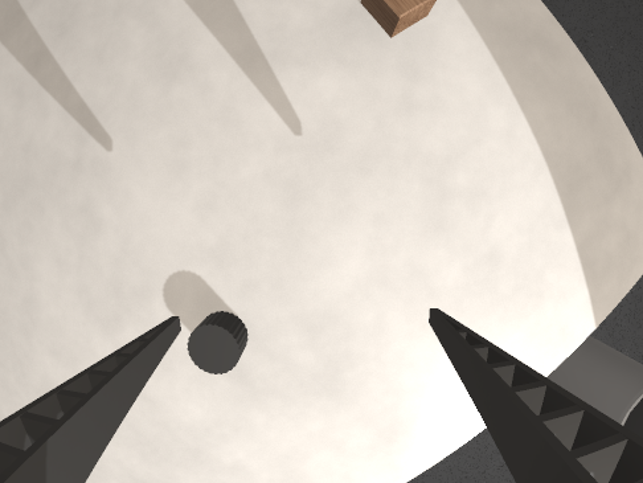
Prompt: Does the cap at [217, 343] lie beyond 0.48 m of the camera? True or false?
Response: false

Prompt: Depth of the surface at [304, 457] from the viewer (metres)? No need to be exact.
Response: 0.26 m

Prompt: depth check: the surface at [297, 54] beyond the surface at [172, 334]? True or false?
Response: true

